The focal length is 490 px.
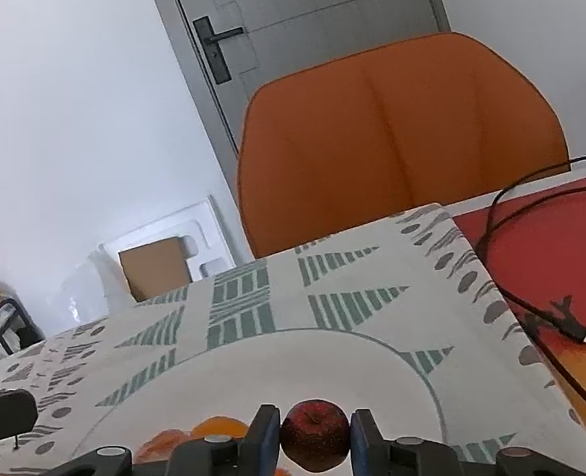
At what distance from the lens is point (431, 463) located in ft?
0.269

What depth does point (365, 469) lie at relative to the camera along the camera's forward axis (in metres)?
0.093

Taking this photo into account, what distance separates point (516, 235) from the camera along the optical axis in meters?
0.381

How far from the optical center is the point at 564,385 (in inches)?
8.69

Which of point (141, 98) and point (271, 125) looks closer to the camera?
point (271, 125)

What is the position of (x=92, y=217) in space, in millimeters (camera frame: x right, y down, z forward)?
(-727, -90, 1700)

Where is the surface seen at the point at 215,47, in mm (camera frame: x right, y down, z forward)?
(-255, -624, 1520)

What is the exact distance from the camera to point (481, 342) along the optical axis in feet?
0.844

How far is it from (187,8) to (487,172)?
120.6 centimetres

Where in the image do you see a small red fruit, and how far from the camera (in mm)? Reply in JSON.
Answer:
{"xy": [315, 434], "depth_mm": 117}

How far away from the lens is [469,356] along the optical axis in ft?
0.836

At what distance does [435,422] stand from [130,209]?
1.653 m

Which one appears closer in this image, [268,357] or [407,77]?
[268,357]

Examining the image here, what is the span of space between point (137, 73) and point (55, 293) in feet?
2.729

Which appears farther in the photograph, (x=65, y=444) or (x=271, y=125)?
(x=271, y=125)

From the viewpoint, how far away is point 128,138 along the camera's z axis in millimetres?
1613

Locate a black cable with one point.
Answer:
[556, 326]

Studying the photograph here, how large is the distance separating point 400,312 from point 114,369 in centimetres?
24.4

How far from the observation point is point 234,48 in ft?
4.996
